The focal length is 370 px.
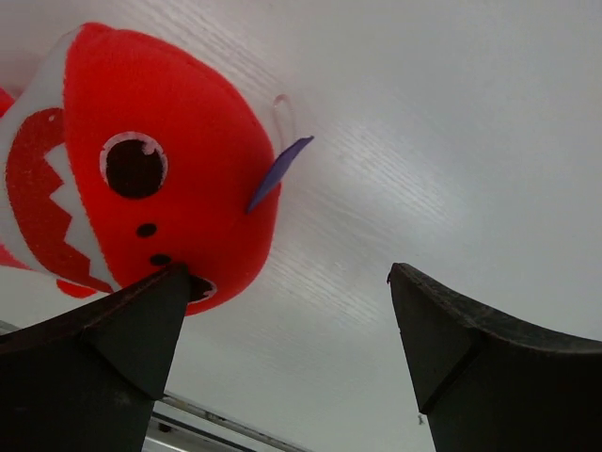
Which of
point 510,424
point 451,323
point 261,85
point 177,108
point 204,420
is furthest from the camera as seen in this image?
point 204,420

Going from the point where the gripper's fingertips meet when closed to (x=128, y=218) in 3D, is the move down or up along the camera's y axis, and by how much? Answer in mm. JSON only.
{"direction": "up", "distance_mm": 21}

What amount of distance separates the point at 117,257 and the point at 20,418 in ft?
0.27

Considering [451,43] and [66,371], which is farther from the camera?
[451,43]

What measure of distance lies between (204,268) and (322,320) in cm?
14.2

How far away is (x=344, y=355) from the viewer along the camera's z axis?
28.6 centimetres

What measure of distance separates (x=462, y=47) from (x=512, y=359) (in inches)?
8.84

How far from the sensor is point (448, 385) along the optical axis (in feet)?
0.31

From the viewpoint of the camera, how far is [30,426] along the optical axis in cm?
6.6

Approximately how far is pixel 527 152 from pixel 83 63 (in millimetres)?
273

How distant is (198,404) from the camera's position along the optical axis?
0.28 m

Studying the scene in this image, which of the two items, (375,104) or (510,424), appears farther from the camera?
(375,104)

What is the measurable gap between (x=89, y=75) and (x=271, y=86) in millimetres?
118

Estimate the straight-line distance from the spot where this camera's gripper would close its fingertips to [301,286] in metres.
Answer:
0.11

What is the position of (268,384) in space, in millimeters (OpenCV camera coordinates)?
(-27, 118, 282)

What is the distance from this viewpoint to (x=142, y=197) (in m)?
0.13

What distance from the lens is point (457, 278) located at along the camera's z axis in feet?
0.93

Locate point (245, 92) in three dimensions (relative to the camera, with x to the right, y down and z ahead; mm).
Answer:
(-34, -81, 215)

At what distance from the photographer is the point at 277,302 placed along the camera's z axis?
0.857 feet

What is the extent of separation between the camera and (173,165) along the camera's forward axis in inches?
5.14

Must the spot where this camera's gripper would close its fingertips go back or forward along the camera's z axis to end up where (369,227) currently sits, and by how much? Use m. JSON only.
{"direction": "forward", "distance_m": 0.107}

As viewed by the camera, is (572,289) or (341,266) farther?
(572,289)

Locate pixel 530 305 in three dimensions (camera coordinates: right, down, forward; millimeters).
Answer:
(190, 62, 306)

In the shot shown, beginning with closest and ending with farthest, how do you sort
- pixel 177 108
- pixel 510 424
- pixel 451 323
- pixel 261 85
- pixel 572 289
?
pixel 510 424 → pixel 451 323 → pixel 177 108 → pixel 261 85 → pixel 572 289

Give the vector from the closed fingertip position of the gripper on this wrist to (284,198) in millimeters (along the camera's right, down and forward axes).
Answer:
(-6, -38, 89)

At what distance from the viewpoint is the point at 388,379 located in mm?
302

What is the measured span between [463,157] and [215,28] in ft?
0.58
